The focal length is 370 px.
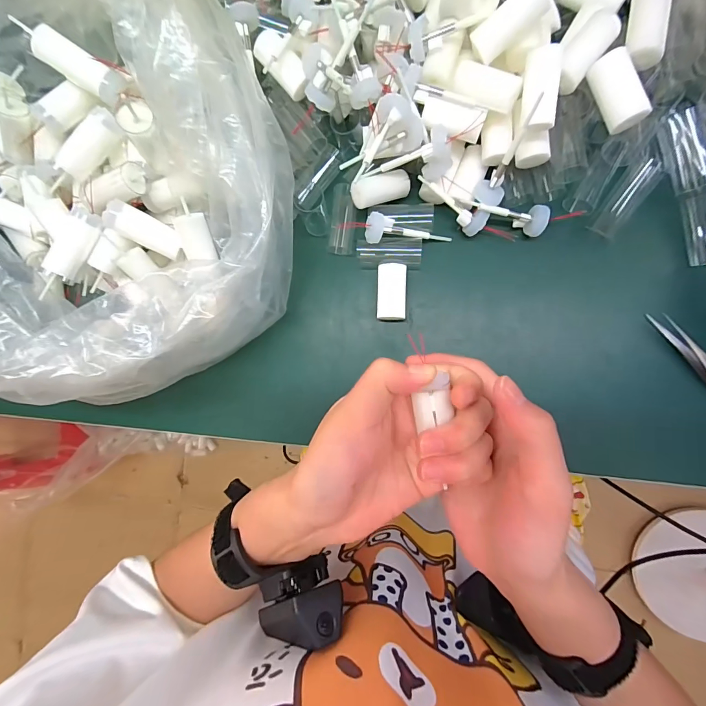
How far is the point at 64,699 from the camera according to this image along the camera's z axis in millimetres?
199

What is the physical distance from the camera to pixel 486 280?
0.274 metres

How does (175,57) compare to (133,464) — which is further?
(133,464)

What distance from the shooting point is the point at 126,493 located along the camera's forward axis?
120.4cm

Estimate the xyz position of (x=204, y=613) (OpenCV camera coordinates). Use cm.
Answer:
(-10.6, 18.6, 26.1)

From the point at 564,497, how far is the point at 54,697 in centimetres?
28.5

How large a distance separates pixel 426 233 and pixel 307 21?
16.2 centimetres

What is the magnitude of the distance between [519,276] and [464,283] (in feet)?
0.127

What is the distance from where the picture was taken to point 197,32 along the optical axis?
7.80 inches

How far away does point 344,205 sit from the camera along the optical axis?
0.278m

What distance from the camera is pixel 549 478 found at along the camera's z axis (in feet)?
0.519

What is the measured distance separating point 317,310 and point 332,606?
203 millimetres

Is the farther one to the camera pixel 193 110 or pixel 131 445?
pixel 131 445

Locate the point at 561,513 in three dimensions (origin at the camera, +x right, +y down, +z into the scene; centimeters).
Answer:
(9.2, 7.0, 16.0)

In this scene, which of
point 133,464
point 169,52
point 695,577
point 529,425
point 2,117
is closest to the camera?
point 529,425

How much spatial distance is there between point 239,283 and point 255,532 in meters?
0.151

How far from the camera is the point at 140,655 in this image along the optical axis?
0.765 feet

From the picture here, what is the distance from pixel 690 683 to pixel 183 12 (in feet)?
4.911

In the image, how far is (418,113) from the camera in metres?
0.234

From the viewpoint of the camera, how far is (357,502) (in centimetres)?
19.1

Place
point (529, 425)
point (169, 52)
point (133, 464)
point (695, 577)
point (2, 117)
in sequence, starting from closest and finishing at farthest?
point (529, 425)
point (169, 52)
point (2, 117)
point (695, 577)
point (133, 464)

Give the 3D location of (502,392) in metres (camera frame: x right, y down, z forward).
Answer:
(0.067, 0.018, 0.164)
